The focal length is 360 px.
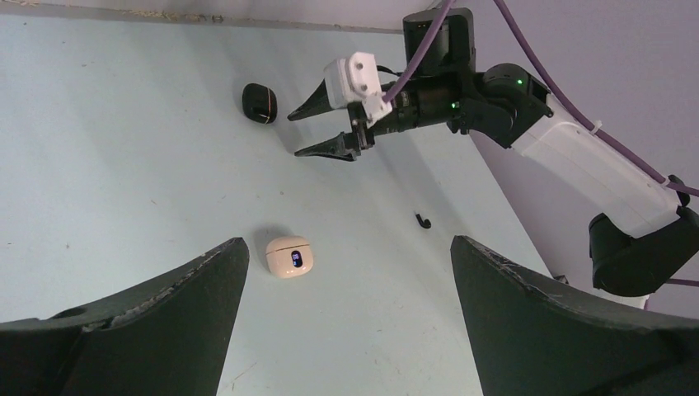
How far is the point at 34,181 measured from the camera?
0.29 metres

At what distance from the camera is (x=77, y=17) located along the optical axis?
36.4cm

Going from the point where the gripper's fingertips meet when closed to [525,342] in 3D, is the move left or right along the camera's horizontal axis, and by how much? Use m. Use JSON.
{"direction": "right", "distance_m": 0.043}

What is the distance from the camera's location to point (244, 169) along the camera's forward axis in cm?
41.7

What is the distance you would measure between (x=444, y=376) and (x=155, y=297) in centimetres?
49.7

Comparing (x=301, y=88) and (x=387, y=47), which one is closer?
(x=301, y=88)

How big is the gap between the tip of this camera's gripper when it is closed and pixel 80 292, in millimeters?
254

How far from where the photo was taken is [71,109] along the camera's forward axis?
0.33 metres

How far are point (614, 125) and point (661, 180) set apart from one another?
0.43m

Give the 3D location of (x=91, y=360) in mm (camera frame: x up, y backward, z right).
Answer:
(-29, -62, -46)

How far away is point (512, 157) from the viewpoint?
865 mm

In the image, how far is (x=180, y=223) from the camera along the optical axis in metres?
0.35

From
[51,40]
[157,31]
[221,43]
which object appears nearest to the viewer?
[51,40]

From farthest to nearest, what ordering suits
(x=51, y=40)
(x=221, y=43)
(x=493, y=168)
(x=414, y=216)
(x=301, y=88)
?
1. (x=493, y=168)
2. (x=414, y=216)
3. (x=301, y=88)
4. (x=221, y=43)
5. (x=51, y=40)

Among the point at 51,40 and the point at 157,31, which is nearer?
the point at 51,40

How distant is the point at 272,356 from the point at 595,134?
40.9 centimetres

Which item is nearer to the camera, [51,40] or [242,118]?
[51,40]

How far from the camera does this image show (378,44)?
29.79 inches

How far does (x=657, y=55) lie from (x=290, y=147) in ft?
2.30

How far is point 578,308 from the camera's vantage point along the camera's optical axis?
7.3 cm

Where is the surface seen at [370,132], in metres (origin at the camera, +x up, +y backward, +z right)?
(0.070, -0.378, 0.020)

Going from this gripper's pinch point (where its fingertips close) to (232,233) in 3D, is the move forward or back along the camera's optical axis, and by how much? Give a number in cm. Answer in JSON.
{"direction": "forward", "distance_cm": 22.7}

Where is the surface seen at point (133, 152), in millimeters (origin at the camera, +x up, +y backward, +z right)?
(45, -345, -214)

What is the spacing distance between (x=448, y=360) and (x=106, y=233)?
454mm

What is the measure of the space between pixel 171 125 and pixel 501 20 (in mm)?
740

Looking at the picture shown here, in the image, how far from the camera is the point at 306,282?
41.0cm

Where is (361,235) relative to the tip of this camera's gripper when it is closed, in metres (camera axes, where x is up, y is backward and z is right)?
(-0.033, -0.347, 0.015)
